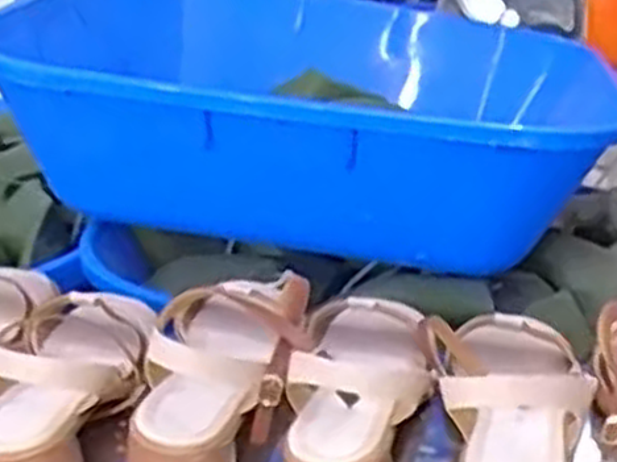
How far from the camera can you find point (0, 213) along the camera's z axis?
3.723ft

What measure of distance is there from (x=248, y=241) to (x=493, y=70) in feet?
1.274

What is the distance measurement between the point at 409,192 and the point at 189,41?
1.365ft

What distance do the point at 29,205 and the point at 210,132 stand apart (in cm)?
34.7

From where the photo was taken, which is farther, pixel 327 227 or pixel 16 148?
pixel 16 148

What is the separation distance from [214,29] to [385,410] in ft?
2.227

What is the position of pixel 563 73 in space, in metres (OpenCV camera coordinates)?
(0.292, -0.181, 1.160)

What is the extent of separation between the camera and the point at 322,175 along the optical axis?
0.873 m

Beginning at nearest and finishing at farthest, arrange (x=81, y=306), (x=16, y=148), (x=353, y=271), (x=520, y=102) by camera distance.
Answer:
(x=81, y=306)
(x=353, y=271)
(x=520, y=102)
(x=16, y=148)

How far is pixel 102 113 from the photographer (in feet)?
3.023

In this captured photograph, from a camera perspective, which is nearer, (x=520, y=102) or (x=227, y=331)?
(x=227, y=331)

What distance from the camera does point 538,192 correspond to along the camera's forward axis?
2.810 feet

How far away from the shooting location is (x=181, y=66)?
1161 millimetres

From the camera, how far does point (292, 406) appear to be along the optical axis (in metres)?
0.643

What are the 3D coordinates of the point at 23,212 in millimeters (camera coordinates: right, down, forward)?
(-312, -20, 1131)

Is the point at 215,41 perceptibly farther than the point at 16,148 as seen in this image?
No

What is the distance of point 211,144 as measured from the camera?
882 mm

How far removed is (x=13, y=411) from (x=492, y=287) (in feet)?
1.574

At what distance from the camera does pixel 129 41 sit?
3.691 feet

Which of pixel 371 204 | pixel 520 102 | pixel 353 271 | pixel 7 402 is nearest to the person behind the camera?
pixel 7 402

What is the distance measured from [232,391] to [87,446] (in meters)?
0.128

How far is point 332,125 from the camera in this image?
803mm

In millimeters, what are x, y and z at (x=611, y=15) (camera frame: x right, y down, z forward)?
(450, -321, 1506)
